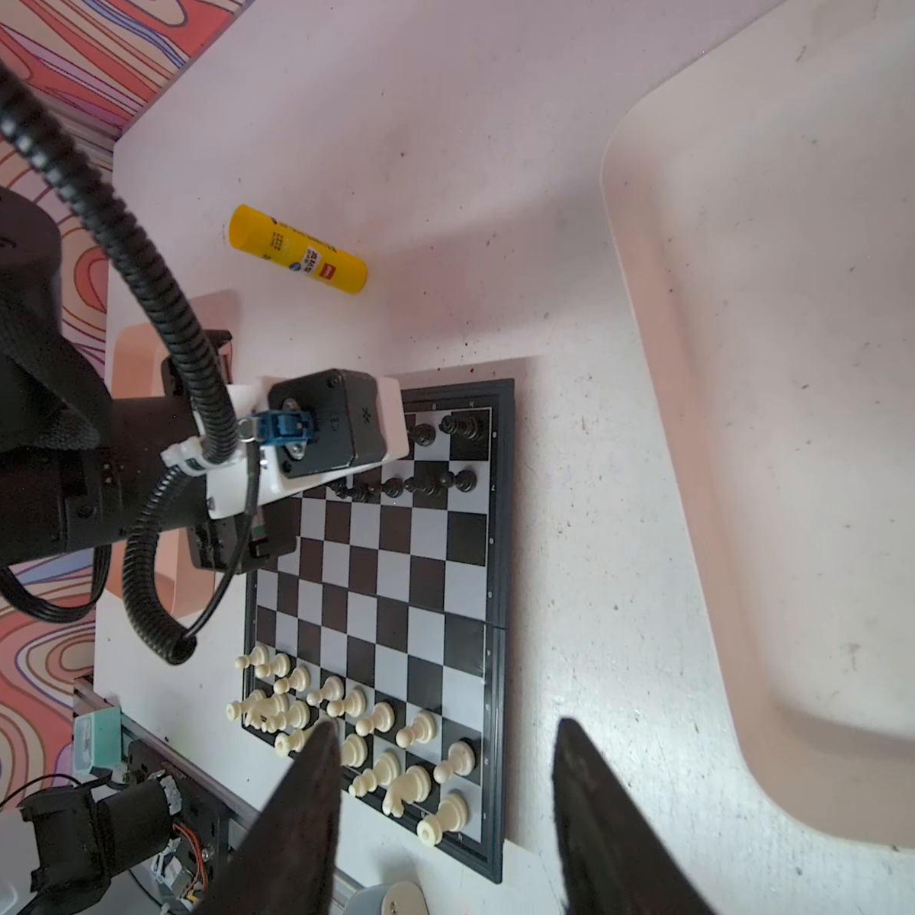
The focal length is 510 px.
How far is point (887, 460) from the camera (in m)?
0.193
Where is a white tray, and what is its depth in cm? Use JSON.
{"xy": [900, 195], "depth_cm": 19.4}
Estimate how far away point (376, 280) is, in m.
0.377
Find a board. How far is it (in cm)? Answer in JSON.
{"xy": [382, 605], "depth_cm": 32.9}
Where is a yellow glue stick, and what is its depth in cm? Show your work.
Location: (260, 236)
Endpoints: (230, 222), (365, 283)
Size in pixels = √((365 - 230)² + (283 - 222)²) = 148 px
Real size ≈ 9.8 cm
Distance from the camera = focal length × real size / size in pixels = 510 × 9.8 / 148 = 33.8 cm
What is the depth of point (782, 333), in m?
0.215
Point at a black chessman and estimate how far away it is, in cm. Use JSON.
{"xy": [463, 427], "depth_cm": 29.1}
